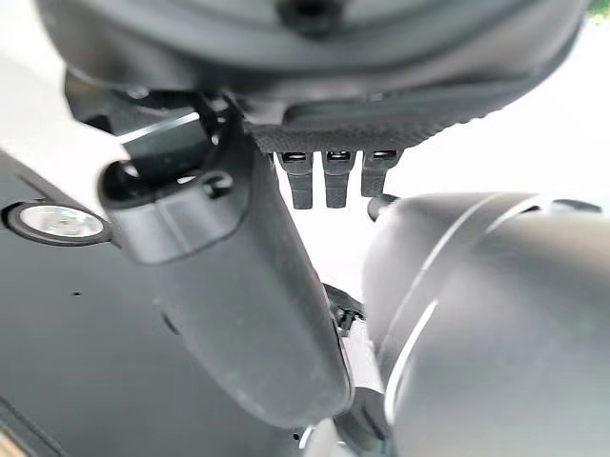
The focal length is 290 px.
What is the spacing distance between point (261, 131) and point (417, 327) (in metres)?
0.072

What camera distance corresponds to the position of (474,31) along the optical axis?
0.139 ft

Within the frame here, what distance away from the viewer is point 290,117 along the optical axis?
0.060m

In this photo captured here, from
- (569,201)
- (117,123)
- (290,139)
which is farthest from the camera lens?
(569,201)

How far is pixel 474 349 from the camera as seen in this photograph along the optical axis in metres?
0.069

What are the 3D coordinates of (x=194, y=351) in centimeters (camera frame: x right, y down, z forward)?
(-2.9, 3.1, 7.7)

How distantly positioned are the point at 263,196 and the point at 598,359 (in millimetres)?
74

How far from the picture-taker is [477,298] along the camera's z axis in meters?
0.074

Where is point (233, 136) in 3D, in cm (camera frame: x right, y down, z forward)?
(-1.5, -2.2, 6.1)

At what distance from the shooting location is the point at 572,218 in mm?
83

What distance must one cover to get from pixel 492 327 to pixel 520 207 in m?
0.055

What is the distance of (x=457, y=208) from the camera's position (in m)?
0.111

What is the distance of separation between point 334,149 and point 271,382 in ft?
0.240

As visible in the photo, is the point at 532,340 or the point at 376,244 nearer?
the point at 532,340

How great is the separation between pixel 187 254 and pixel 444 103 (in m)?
0.059

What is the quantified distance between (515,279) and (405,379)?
0.136 feet

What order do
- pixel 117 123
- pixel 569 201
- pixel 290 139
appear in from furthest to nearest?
pixel 569 201 → pixel 290 139 → pixel 117 123

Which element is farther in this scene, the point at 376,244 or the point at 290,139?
the point at 376,244

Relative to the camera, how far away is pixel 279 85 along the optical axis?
51 millimetres

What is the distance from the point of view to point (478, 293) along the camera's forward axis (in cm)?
7.4

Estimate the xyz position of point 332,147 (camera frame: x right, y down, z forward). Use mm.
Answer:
(9, -28, 86)

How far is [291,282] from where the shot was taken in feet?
0.245
